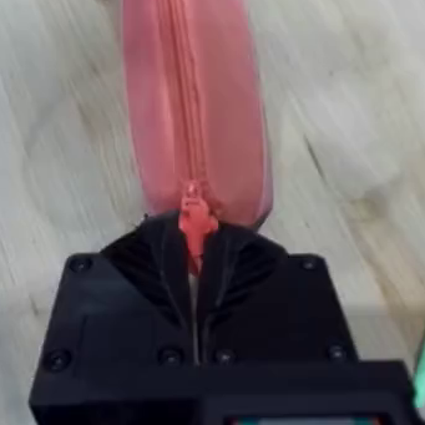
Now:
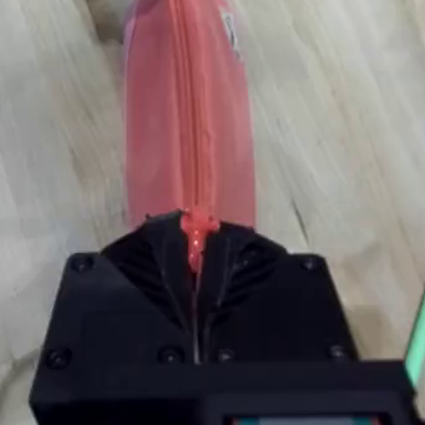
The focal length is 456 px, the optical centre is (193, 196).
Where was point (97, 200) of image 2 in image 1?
[107, 151]
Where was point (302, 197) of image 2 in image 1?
[315, 132]
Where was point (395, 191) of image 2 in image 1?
[419, 117]
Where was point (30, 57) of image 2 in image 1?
[37, 21]
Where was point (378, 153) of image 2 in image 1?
[397, 79]
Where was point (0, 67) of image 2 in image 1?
[10, 33]
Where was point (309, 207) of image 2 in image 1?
[323, 141]
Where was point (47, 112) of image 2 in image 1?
[55, 71]
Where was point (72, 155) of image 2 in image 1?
[81, 110]
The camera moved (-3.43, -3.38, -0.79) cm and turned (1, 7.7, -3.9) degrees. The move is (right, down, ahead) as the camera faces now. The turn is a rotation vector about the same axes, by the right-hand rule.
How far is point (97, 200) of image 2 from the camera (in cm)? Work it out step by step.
In image 1: (107, 151)
Lens distortion: small
With the camera's turn undone = (107, 151) rotated by (-1, -7.7, 3.9) degrees = (45, 150)
Shift in x = 45 - 97 = -52 px
Pixels from centre = 45 - 193 = -148 px
Depth = (focal length * move right - pixels from centre * move ahead) / shift = (456 * (-3.43) - (-148) * (-0.79)) / (-52) = (-1564.08 - 116.92) / (-52) = -1681 / (-52) = 32.3 cm
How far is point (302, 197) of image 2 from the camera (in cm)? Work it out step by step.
In image 1: (315, 132)
Lens distortion: small
With the camera's turn undone = (315, 132) rotated by (-1, -7.7, 3.9) degrees = (255, 148)
Shift in y = 148 - 197 = -49 px
Pixels from centre = 148 - 196 = -48 px
Depth = (focal length * move down - pixels from centre * move ahead) / shift = (456 * (-3.38) - (-48) * (-0.79)) / (-49) = (-1541.28 - 37.92) / (-49) = -1579.2 / (-49) = 32.2 cm
